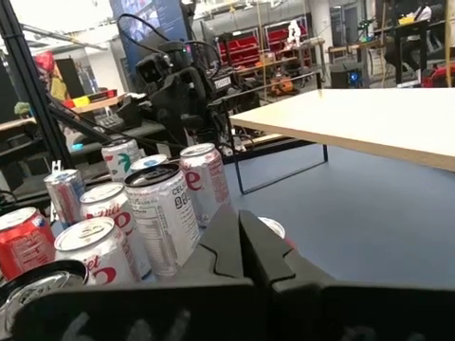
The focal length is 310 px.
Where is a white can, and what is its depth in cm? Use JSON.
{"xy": [90, 242], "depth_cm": 26.4}
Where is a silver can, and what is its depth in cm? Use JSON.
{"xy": [155, 185], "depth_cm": 27.1}
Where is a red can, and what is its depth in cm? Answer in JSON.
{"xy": [21, 238], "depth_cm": 34.8}
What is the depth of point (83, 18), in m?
3.801
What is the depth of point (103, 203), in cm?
36.3
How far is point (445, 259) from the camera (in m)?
0.310
